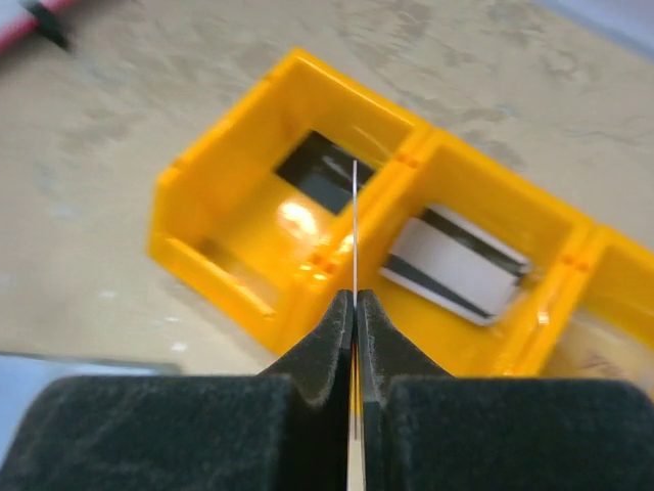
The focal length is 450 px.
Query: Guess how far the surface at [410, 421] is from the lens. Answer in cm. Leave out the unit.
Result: 3.2
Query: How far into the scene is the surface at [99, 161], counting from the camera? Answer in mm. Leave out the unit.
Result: 391
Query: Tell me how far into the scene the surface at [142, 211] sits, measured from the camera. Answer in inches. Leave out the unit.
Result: 14.6
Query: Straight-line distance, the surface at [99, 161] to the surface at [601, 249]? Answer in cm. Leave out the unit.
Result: 39.0
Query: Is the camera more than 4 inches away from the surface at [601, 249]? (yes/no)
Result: Yes
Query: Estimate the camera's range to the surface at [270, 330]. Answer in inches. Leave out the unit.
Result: 11.1
